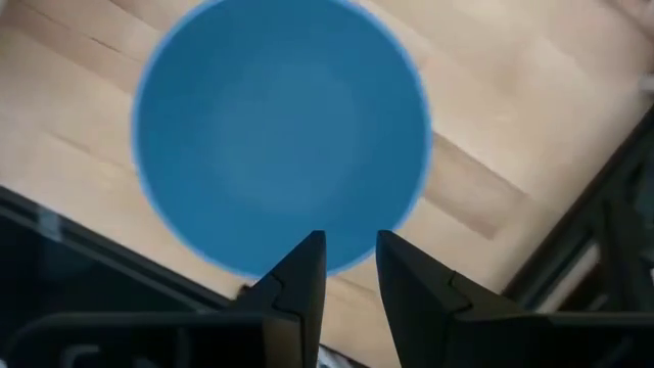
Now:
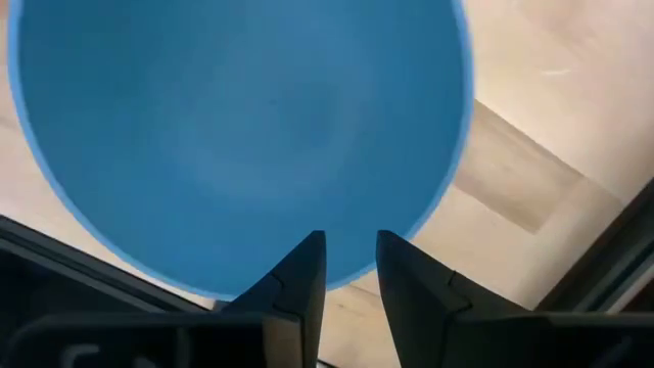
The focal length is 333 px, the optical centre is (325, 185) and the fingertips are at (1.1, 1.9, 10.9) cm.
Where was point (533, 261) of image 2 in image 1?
[491, 262]
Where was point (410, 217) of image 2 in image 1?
[392, 217]
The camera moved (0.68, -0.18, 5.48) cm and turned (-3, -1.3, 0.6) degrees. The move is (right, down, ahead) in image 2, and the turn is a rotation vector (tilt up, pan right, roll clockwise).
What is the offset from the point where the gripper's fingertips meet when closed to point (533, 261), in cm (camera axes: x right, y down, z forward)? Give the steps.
Match in image 1: (491, 262)
Lens distortion: small
Corrected for the turn = (491, 262) rotated by (3, 1.3, -0.6) degrees = (499, 243)
Disparity in x = 499 - 533 = -34 px
Pixels from centre = 499 - 325 = 174 px
Depth = (focal length * move right - pixels from centre * move ahead) / disparity = (333 * 0.68 - 174 * 5.48) / (-34) = (226.44 - 953.52) / (-34) = -727.08 / (-34) = 21.4 cm
Right of the camera ~ 13.6 cm
Down from the camera ~ 4.9 cm
From the fingertips = (right, down, depth) - fingertips = (13.6, 4.9, 21.4) - (1.1, 1.9, 10.9) = (12.5, 3.0, 10.5) cm
Would the fingertips close on that exact spot? no
